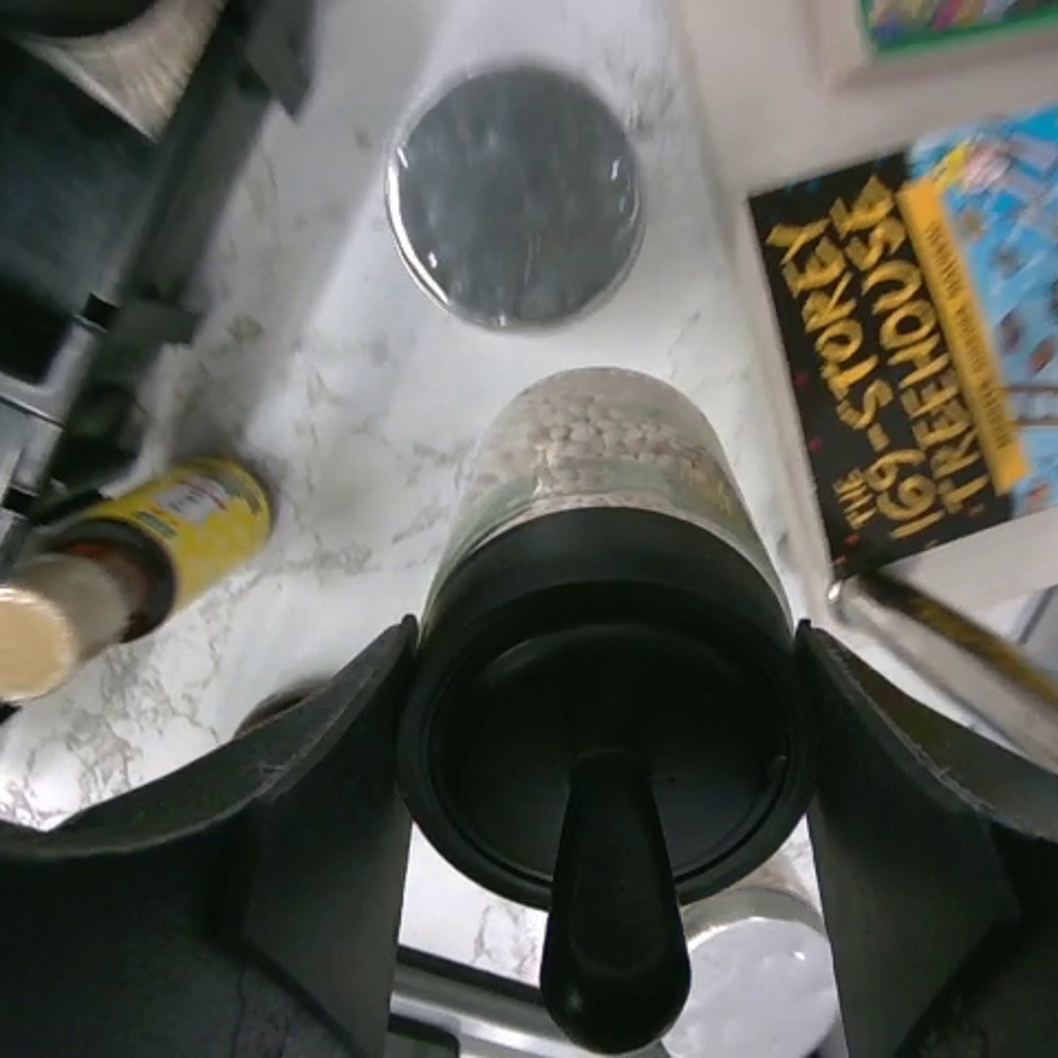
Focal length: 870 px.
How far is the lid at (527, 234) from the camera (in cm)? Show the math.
Physical span ≈ 5.4 cm
Edge pixels: (474, 75), (557, 322)
Span in pixels = √((557 - 474)² + (322 - 75)²) = 261 px
Depth = focal length × physical span / span in pixels = 870 × 5.4 / 261 = 18.0 cm
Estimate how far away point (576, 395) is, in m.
0.187
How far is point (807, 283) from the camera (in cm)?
26.0
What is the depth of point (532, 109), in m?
0.183
